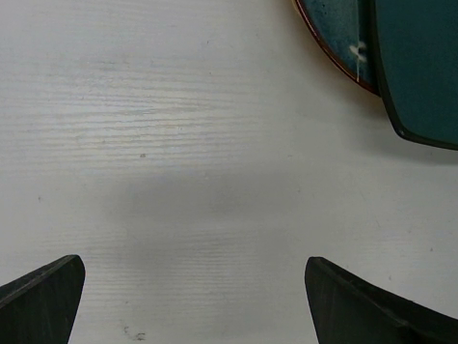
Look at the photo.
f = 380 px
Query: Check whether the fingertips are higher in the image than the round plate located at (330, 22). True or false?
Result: False
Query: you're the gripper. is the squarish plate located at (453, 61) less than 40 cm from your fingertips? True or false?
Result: True
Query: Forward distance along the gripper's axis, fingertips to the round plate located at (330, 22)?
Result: 15.2 cm
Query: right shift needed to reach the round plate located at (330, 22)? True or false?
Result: True
